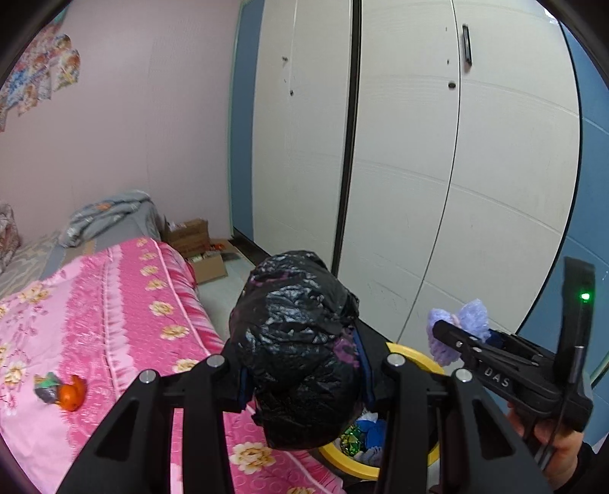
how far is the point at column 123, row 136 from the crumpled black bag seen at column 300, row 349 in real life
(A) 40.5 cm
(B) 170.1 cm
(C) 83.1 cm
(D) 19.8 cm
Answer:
B
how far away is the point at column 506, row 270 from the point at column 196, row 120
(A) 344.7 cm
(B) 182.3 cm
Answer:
B
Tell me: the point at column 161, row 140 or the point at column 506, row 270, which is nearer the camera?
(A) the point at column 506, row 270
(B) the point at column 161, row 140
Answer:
A
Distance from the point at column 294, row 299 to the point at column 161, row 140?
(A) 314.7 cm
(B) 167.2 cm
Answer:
B
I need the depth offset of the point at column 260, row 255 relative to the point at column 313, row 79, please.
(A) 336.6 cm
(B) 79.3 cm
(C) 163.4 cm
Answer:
B
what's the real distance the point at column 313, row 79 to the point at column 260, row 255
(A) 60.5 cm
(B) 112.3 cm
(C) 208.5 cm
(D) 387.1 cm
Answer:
B
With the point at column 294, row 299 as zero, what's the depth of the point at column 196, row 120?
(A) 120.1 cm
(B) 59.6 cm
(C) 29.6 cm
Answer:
A
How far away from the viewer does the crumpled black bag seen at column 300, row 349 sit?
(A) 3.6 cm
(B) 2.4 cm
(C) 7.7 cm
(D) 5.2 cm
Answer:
C
